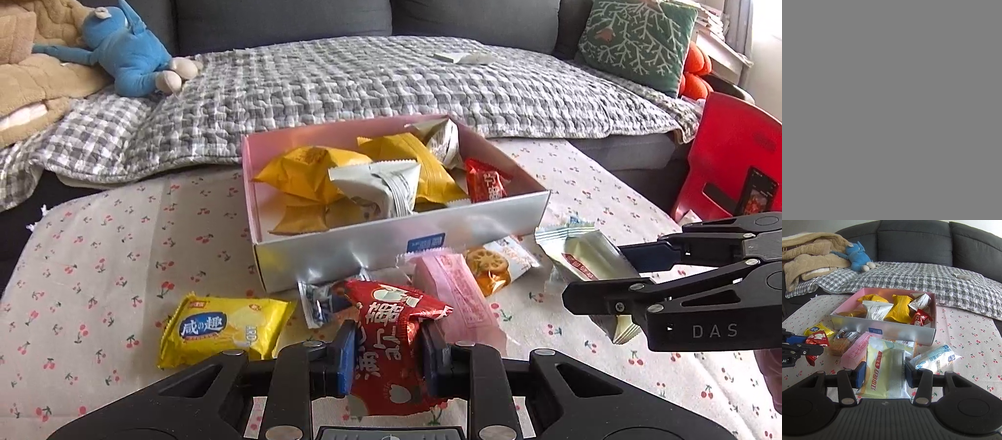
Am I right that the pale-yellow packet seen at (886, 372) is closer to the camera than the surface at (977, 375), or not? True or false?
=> True
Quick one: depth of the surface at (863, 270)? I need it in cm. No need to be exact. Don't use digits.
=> Sixty-six centimetres
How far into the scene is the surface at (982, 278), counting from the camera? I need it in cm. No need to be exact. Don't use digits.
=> Fifty-six centimetres
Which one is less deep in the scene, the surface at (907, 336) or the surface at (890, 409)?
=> The surface at (890, 409)
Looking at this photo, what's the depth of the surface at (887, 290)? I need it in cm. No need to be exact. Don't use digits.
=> Forty-one centimetres
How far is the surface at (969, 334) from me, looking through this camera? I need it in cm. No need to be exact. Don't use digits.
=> Twenty-eight centimetres
